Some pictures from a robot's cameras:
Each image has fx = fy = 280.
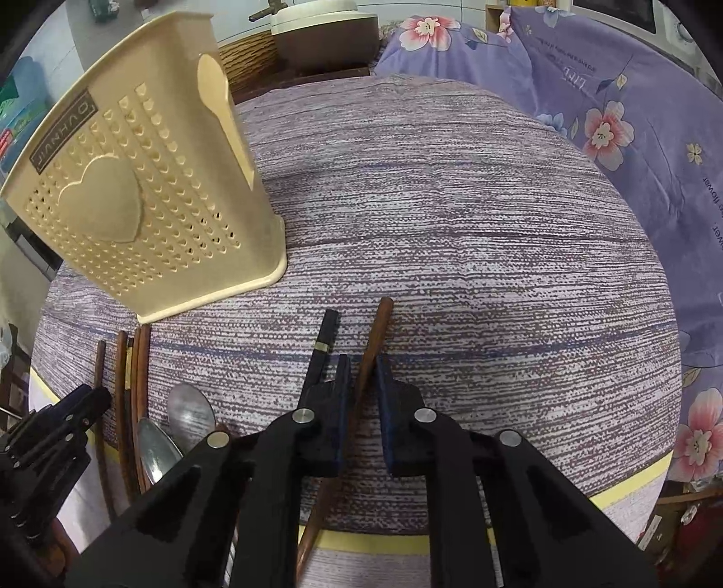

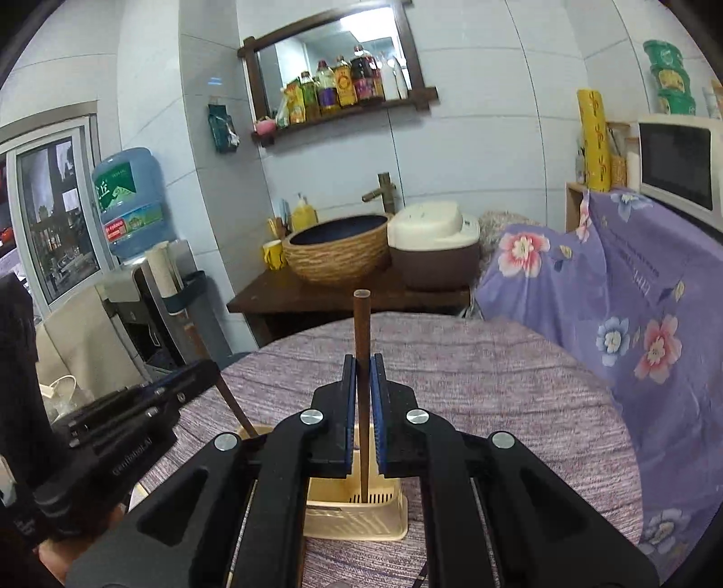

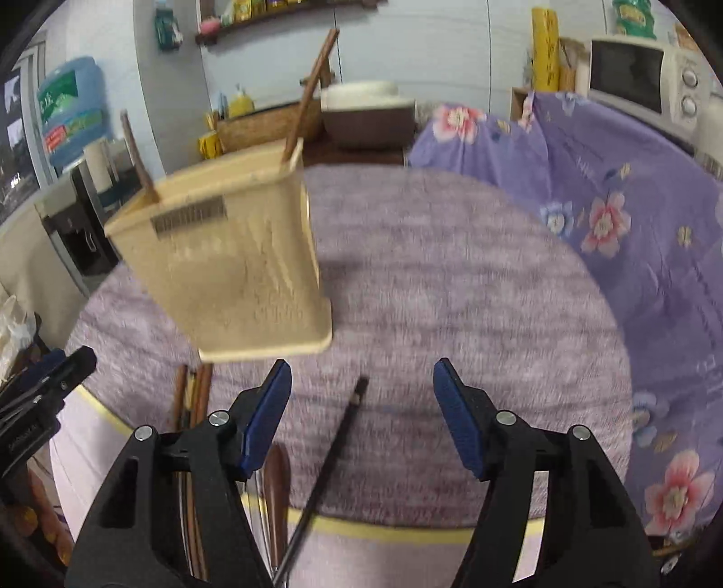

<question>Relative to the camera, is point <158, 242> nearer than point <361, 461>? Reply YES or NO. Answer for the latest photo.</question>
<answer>YES</answer>
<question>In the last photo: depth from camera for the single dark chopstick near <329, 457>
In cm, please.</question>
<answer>The distance from the camera to the single dark chopstick near <329, 457> is 16.4 cm.</answer>
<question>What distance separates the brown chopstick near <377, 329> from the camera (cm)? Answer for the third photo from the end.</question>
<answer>Looking through the camera, the brown chopstick near <377, 329> is about 13.4 cm away.</answer>
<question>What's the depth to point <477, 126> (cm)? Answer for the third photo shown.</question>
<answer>The estimated depth of point <477, 126> from the camera is 54.2 cm.</answer>
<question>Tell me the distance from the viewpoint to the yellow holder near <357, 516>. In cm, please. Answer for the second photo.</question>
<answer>The distance from the camera to the yellow holder near <357, 516> is 15.7 cm.</answer>
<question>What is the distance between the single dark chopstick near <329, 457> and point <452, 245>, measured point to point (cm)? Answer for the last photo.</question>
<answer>Between the single dark chopstick near <329, 457> and point <452, 245>, the distance is 26.2 cm.</answer>
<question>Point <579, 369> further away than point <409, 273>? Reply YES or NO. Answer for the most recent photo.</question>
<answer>NO</answer>
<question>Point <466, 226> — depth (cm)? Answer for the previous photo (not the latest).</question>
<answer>Seen from the camera, point <466, 226> lies at a depth of 65.7 cm.</answer>
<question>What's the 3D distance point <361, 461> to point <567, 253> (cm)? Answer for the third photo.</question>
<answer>Measured in 3D, the distance from point <361, 461> to point <567, 253> is 34.2 cm.</answer>
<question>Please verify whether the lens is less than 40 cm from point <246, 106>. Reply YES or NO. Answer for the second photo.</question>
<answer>NO</answer>
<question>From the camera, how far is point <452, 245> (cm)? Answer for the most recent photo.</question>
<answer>Measured from the camera, point <452, 245> is 31.8 cm away.</answer>
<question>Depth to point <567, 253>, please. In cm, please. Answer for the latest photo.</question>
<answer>Along the camera's viewing axis, point <567, 253> is 29.0 cm out.</answer>
